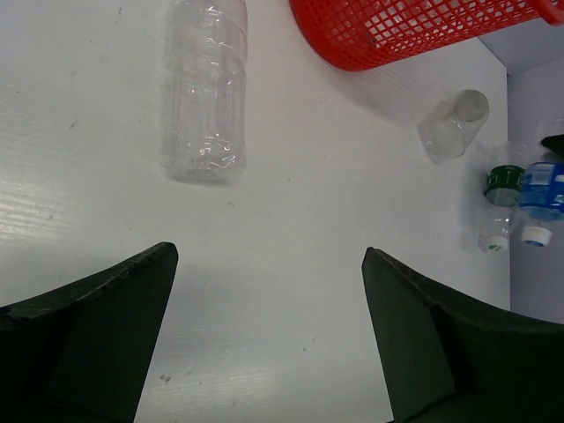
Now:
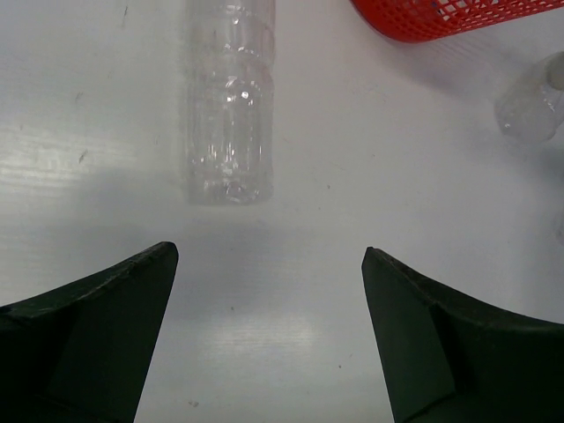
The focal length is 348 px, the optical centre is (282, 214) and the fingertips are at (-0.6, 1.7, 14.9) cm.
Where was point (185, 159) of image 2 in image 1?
[166, 138]
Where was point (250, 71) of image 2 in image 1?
[229, 61]
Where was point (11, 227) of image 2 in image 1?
out of view
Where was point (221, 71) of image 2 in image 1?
[203, 59]
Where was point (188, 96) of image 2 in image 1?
[171, 85]
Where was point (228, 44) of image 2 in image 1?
[211, 38]
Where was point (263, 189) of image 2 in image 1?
[238, 159]
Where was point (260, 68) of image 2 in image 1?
[236, 60]
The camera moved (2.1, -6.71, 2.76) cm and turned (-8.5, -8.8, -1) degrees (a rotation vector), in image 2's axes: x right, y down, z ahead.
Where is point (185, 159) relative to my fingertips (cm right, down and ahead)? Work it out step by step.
In image 1: (166, 138)
Lens distortion: small
Corrected for the turn = (166, 138) rotated by (8.5, 8.8, 1) degrees = (221, 84)
Shift in y = 84 - 159 = -75 px
Pixels from centre = 84 - 214 = -130 px
Depth = (focal length * move down - pixels from centre * move ahead) / shift = (348 * (-6.71) - (-130) * 2.76) / (-75) = (-2335.08 - (-358.8)) / (-75) = -1976.28 / (-75) = 26.4 cm
Right of the camera = (x - centre x) * depth / focal length = (185 - 282) * 26.4 / 348 = -7.4 cm
Down from the camera = (y - centre y) * depth / focal length = (159 - 214) * 26.4 / 348 = -4.2 cm
From the fingertips = (right, down, depth) - fingertips = (-7.4, -4.2, 26.4) - (-0.6, 1.7, 14.9) = (-6.8, -5.9, 11.5) cm
Between the fingers? no
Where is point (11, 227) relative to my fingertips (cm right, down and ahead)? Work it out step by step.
In image 1: out of view, so can't triangulate
Depth by eye: about 21.9 cm
Right of the camera: about -17.3 cm
Down from the camera: about 0.8 cm
From the fingertips = (right, down, depth) - fingertips = (-17.3, 0.8, 21.9) - (-0.6, 1.7, 14.9) = (-16.7, -0.9, 7.0) cm
Between the fingers? no
